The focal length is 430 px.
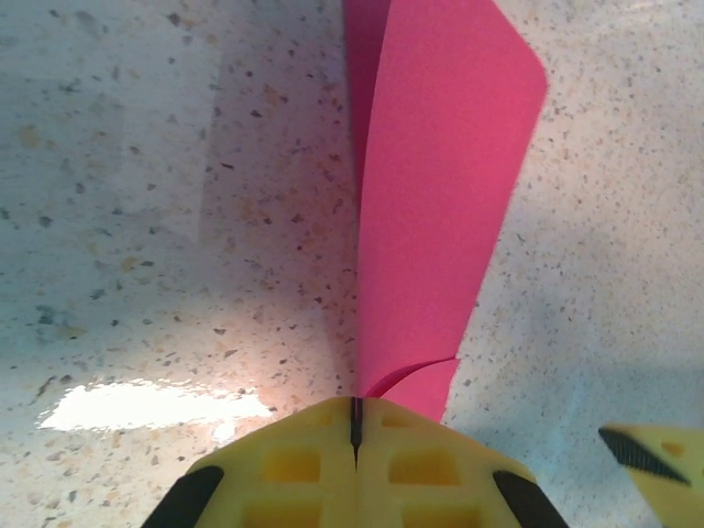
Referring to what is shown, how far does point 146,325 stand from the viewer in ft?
0.345

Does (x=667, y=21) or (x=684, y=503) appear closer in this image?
(x=684, y=503)

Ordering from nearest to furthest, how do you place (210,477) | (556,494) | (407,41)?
1. (210,477)
2. (407,41)
3. (556,494)

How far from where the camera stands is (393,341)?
0.482 ft

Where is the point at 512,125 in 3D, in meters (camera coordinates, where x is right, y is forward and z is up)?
(0.060, 0.161, 0.052)

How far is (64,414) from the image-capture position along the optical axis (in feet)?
0.326

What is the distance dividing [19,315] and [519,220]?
170mm

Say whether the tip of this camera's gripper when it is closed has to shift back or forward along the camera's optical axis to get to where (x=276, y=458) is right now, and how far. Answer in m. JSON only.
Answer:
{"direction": "back", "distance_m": 0.024}

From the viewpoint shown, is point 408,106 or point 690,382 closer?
point 408,106

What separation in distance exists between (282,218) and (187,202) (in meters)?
0.026

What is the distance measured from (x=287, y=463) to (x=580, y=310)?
0.207m

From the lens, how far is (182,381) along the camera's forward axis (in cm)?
11.4

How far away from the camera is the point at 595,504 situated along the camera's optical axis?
1.033ft

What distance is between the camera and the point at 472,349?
0.598 feet

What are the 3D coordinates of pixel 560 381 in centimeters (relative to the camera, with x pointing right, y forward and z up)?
(11.6, 23.6, -6.5)

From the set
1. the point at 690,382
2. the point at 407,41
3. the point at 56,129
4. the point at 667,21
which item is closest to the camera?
the point at 56,129

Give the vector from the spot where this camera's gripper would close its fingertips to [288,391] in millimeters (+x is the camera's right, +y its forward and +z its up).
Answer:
(-21, 41, -6)

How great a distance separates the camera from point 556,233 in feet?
0.649

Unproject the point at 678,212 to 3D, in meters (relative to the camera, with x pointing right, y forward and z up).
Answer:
(0.209, 0.271, 0.032)

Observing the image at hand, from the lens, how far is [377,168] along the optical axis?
0.131 meters

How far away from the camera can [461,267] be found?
0.530ft

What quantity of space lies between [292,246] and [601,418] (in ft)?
0.870

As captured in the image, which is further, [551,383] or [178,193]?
[551,383]

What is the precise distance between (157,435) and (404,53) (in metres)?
0.129

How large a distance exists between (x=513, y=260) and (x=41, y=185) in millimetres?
165

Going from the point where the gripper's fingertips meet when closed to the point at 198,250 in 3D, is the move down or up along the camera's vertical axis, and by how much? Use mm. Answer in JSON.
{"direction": "up", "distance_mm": 38}

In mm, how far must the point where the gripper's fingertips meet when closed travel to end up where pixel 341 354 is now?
50
